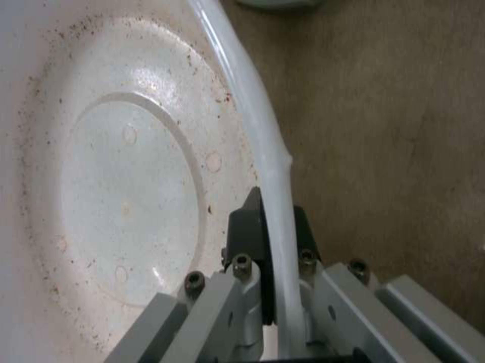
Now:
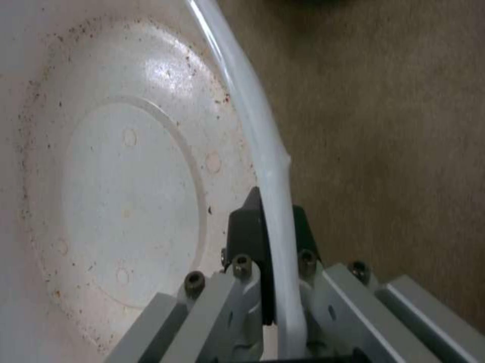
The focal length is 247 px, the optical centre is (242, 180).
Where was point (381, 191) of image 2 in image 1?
[333, 172]
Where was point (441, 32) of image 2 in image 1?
[380, 46]
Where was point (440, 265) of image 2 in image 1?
[376, 231]
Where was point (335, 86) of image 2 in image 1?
[299, 85]
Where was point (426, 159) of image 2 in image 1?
[367, 148]
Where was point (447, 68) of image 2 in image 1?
[384, 76]
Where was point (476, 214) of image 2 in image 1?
[402, 192]
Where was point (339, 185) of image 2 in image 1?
[302, 166]
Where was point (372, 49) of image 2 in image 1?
[328, 56]
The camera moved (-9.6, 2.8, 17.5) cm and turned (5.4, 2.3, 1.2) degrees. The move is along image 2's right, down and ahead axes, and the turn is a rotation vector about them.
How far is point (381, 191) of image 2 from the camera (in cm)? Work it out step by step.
Same point in image 1: (333, 172)
Lens distortion: small
With the camera's turn undone = (333, 172) rotated by (-5.4, -2.3, -1.2) degrees = (322, 193)
Disparity in x = 322 - 381 = -59 px
Pixels from centre = 322 - 242 = 80 px
Depth = (focal length * move right - pixels from centre * move ahead) / disparity = (247 * (-9.6) - 80 * 17.5) / (-59) = (-2371.2 - 1400) / (-59) = -3771.2 / (-59) = 63.9 cm
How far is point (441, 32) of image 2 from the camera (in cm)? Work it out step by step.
Same point in image 1: (380, 46)
Lens distortion: small, but non-square pixels can throw off triangulation
Depth by eye: about 55.4 cm
